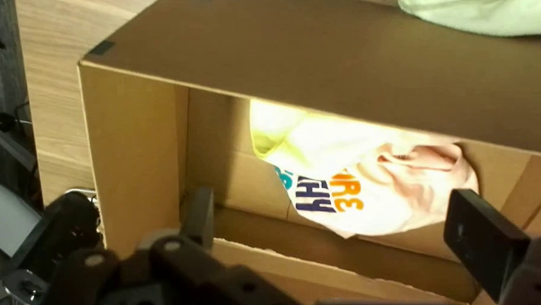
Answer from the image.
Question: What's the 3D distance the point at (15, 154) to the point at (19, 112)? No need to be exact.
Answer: 17 cm

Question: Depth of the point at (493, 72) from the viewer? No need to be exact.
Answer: 38 cm

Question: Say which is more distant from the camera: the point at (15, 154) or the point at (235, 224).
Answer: the point at (15, 154)

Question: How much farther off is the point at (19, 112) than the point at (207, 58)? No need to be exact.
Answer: 138 cm

